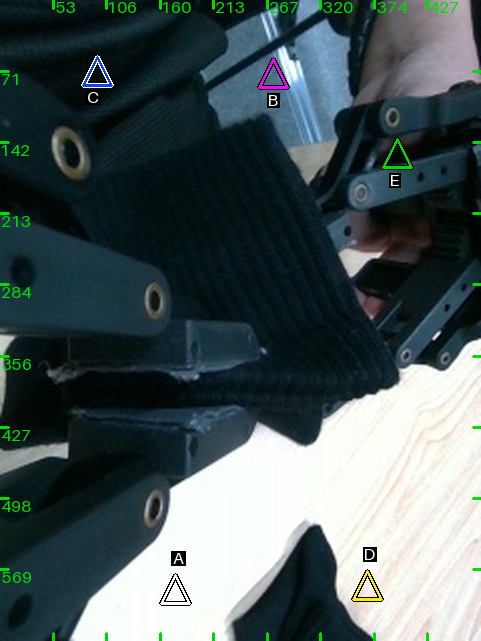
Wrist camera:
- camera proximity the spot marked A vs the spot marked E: the spot marked E
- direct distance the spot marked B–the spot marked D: 1204 mm
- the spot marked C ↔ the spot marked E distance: 164 mm
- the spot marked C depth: 225 mm
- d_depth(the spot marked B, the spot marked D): 883 mm
